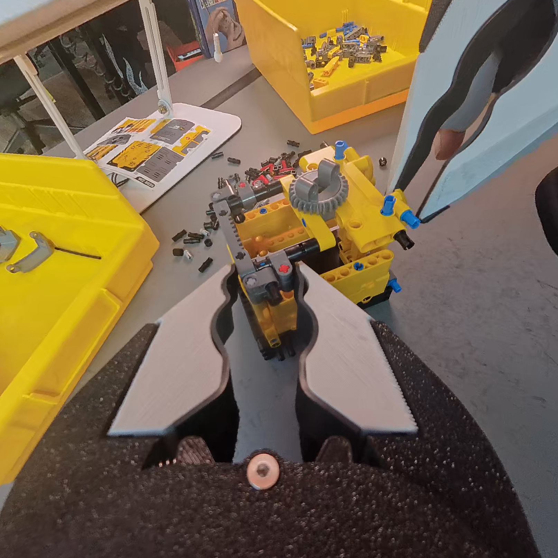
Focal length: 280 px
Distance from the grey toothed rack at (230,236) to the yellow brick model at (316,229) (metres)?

Around 0.043 metres

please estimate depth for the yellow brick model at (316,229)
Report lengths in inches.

Around 5.3 inches

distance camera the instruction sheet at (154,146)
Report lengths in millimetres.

Around 370 millimetres

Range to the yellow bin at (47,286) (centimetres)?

Around 26.9 centimetres

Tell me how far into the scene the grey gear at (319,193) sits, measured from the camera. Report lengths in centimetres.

Around 14.0 centimetres

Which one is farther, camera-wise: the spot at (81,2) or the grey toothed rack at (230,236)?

The spot at (81,2)

